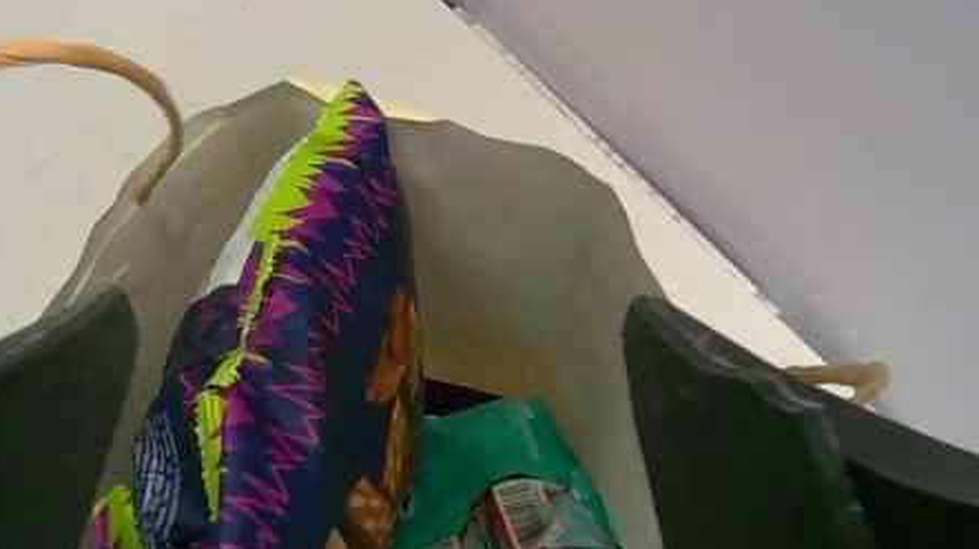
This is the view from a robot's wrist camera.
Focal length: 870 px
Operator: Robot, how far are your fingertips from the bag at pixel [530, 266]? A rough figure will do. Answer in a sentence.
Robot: The straight-line distance between the gripper tips and the bag at pixel [530, 266] is 0.19m.
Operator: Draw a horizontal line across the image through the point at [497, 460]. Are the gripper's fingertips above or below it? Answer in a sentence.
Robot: The gripper's fingertips appear above the point at [497, 460] in the image.
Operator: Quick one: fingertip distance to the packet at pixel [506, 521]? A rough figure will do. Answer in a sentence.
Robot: Measured at the fingertips, my distance to the packet at pixel [506, 521] is 0.20m.
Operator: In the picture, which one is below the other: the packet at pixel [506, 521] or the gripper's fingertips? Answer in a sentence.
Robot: In the picture, the packet at pixel [506, 521] is below the gripper's fingertips.
